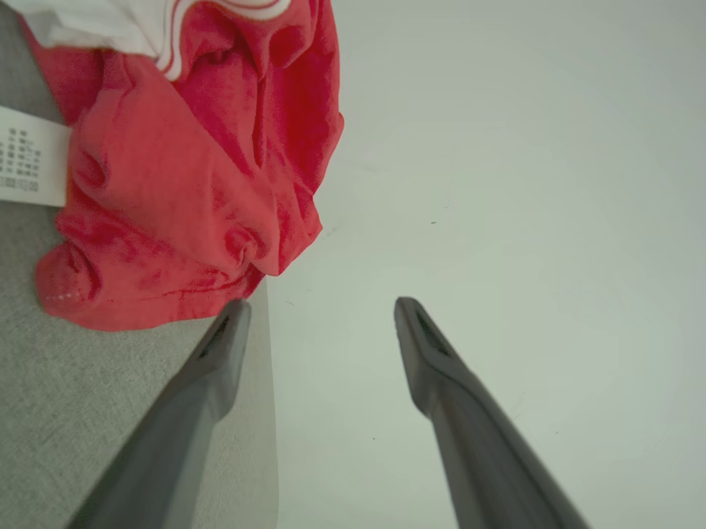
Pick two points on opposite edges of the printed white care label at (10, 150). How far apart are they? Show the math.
Real size ≈ 2.5 cm
Opposite edges: (4, 200), (15, 110)
Size in pixels = √((15 − 4)² + (200 − 110)²) = 91 px
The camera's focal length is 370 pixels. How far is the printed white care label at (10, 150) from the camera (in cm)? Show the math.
Depth = focal length × real size / size in pixels = 370 × 2.5 / 91 = 10.2 cm
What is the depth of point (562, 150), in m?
0.503
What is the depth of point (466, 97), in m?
0.488
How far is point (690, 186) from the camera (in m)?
0.498
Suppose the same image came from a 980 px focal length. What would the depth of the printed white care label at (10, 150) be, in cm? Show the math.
Depth = focal length × real size / size in pixels = 980 × 2.5 / 91 = 26.9 cm
